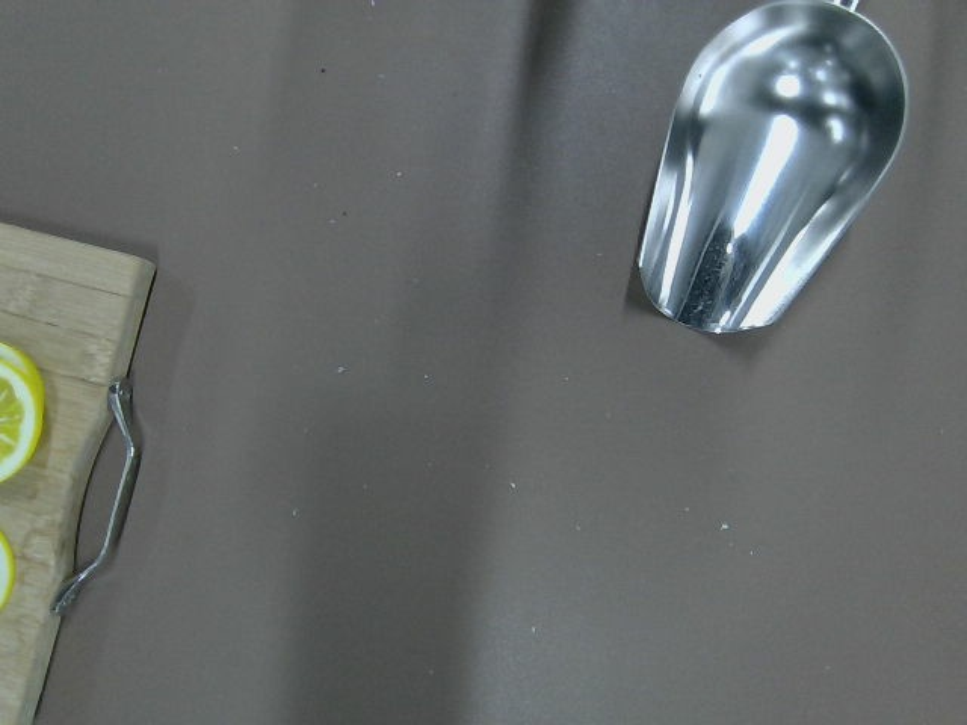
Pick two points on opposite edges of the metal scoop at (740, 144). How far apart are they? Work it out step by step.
Real span ≈ 9.6 cm
Endpoints: (677, 102), (853, 220)
Span in pixels = sqrt((853 - 677)^2 + (220 - 102)^2) = 212 px
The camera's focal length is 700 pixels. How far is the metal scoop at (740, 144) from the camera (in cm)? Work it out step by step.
Depth = focal length * real span / span in pixels = 700 * 9.6 / 212 = 31.7 cm
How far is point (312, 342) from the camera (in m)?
0.354
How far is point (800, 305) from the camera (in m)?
0.343
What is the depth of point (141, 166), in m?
0.365
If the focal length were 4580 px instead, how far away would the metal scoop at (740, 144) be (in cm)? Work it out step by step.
Depth = focal length * real span / span in pixels = 4580 * 9.6 / 212 = 207.4 cm
